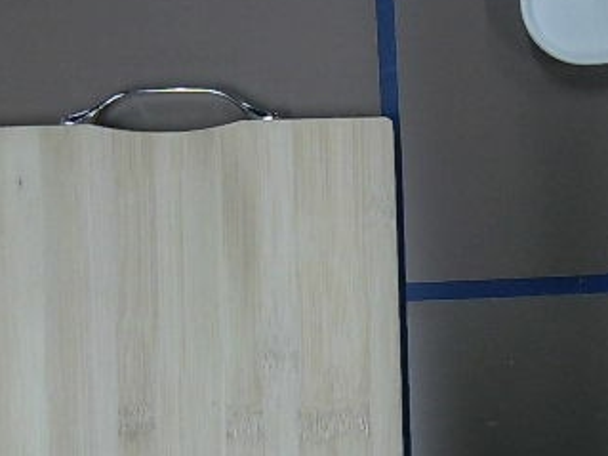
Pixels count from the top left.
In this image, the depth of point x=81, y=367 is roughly 19 inches.
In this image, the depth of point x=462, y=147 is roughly 19 inches.
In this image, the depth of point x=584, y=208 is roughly 18 inches.
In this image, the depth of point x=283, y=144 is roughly 19 inches.
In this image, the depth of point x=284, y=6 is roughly 19 inches.
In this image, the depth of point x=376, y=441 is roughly 19 inches.
